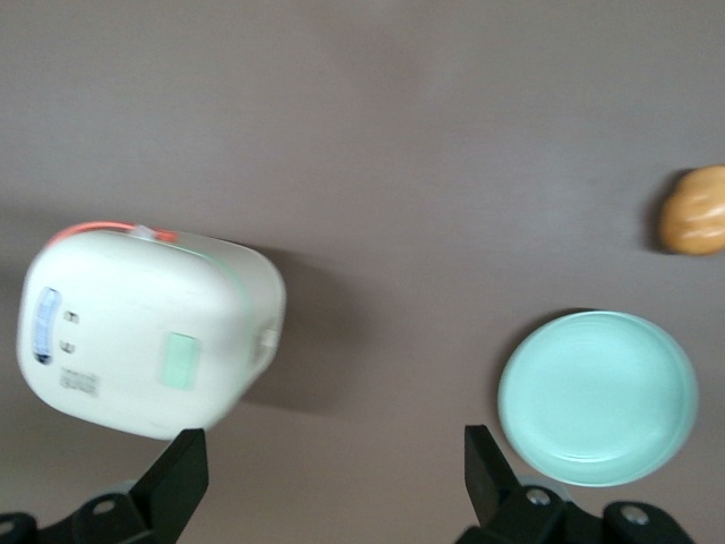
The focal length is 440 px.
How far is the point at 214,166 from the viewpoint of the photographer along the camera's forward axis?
20.05 inches

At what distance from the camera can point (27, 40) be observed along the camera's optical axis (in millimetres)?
514

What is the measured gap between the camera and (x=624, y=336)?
1.543ft

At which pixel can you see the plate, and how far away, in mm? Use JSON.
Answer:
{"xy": [598, 397], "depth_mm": 482}

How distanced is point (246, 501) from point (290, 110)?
0.48m

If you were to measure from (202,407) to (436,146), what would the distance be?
352 mm

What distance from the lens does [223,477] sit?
55.2cm

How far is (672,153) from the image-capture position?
1.504 ft

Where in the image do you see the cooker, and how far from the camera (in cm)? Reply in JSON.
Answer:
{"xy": [148, 329], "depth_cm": 34.0}

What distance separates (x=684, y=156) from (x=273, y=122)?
447mm

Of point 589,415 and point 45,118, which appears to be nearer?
point 589,415

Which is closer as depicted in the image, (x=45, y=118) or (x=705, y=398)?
(x=705, y=398)

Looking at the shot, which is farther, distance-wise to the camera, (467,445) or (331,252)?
(331,252)

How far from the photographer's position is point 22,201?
53.8 cm

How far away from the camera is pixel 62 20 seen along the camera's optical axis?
507 mm

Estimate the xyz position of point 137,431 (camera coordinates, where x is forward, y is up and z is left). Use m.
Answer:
(0.365, -0.134, 0.194)

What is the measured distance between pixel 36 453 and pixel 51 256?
1.293 feet

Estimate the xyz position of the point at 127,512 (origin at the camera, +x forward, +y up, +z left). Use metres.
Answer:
(0.094, -0.052, 0.052)

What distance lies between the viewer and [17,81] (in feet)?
1.71
